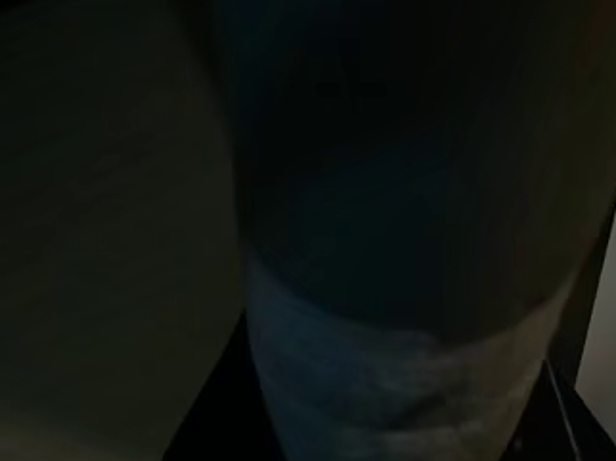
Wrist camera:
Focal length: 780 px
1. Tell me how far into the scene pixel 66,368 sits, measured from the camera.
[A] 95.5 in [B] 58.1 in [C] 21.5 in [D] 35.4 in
[D]
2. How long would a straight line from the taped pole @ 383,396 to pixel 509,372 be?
0.4 in.
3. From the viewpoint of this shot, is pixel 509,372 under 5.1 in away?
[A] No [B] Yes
[B]
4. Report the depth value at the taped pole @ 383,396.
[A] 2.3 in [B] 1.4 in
[A]
